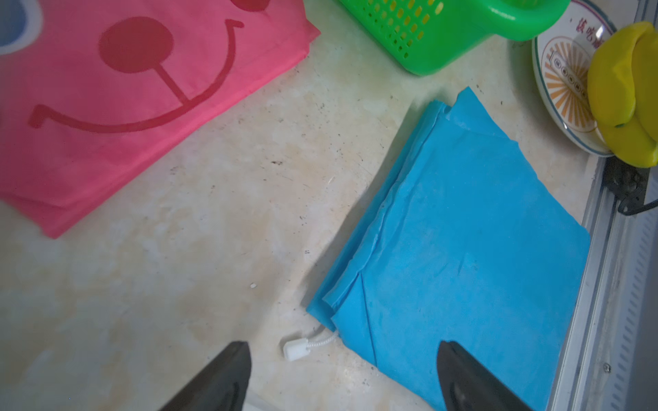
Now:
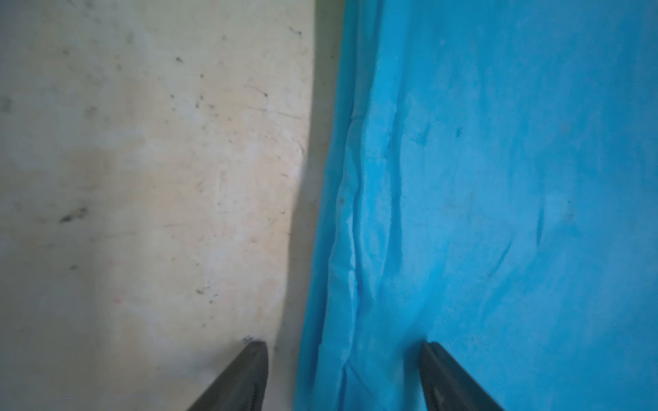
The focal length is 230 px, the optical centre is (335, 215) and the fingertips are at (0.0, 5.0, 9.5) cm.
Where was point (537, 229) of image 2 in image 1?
[459, 266]
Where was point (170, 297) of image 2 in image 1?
[288, 212]
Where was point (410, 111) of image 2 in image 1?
[418, 189]
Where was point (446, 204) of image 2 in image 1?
[422, 231]
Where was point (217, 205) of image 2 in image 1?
[326, 188]
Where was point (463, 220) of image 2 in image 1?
[428, 242]
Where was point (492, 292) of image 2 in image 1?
[434, 285]
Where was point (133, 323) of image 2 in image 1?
[269, 214]
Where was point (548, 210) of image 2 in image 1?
[465, 260]
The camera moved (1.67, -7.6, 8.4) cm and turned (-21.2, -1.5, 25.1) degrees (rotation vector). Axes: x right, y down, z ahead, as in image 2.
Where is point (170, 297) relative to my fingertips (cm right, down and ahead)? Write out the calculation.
Same point in image 1: (288, 212)
Lens distortion: small
With the camera's turn undone = (288, 212) rotated by (21.2, 1.5, -25.1) degrees = (276, 147)
Parallax in y = 147 - 297 = -150 px
Pixels from centre = 147 - 215 = -68 px
Depth = (focal length * move down - pixels from centre * move ahead) / parallax = (230 * (-7.6) - (-68) * 8.4) / (-150) = (-1748 - (-571.2)) / (-150) = -1176.8 / (-150) = 7.8 cm
Right of the camera ≈ -5.6 cm
Down from the camera ≈ 2.6 cm
Offset = (right, down, depth) - fingertips = (-5.6, 2.6, 7.8) - (0.0, 5.0, 9.5) = (-5.6, -2.4, -1.7) cm
Would the fingertips close on that exact spot? no
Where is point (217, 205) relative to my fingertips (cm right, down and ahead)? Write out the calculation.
Same point in image 1: (326, 188)
Lens distortion: small
With the camera's turn undone = (326, 188) rotated by (21.2, 1.5, -25.1) degrees = (299, 103)
Parallax in y = 103 - 205 = -102 px
Pixels from centre = 103 - 215 = -112 px
Depth = (focal length * move down - pixels from centre * move ahead) / parallax = (230 * (-7.6) - (-112) * 8.4) / (-102) = (-1748 - (-940.8)) / (-102) = -807.2 / (-102) = 7.9 cm
Right of the camera = (x - centre x) * depth / focal length = (217 - 335) * 7.9 / 230 = -4.1 cm
Down from the camera = (y - centre y) * depth / focal length = (205 - 215) * 7.9 / 230 = -0.3 cm
Offset = (right, down, depth) - fingertips = (-4.1, -0.3, 7.9) - (0.0, 5.0, 9.5) = (-4.1, -5.3, -1.6) cm
Would the fingertips close on that exact spot? no
